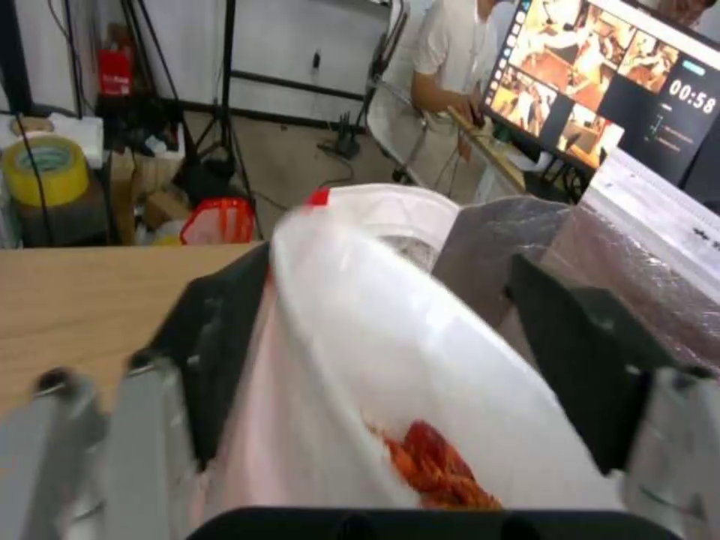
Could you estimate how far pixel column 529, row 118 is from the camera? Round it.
The camera is 1.2 m from pixel column 529, row 118.

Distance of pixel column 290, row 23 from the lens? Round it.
Somewhere near 2.6 m.

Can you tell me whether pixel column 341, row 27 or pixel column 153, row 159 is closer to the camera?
Pixel column 153, row 159 is in front.

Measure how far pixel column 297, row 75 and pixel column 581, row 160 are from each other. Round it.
They're about 2.2 m apart.

